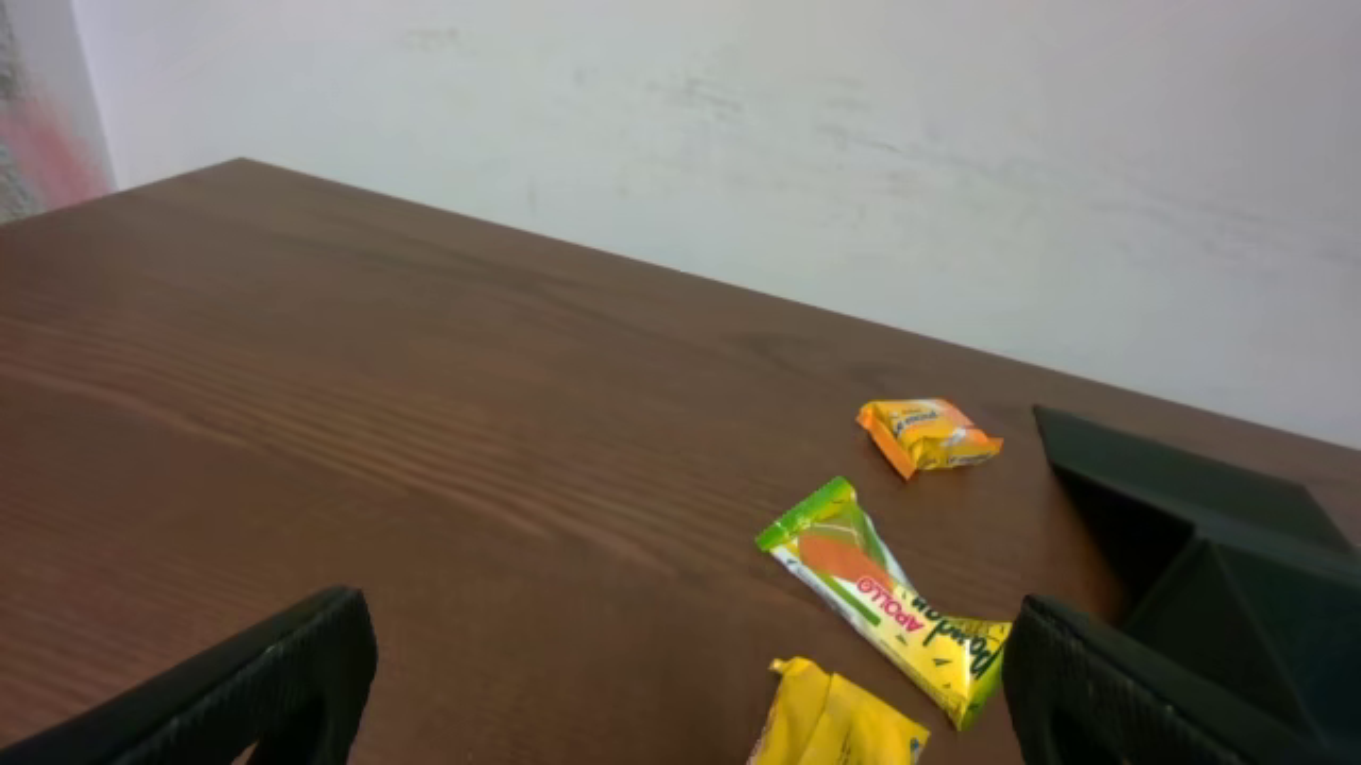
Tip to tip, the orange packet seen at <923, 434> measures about 8.0 centimeters.
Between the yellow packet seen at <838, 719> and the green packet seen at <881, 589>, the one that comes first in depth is the yellow packet.
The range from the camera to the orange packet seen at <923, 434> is 42.4 centimeters.
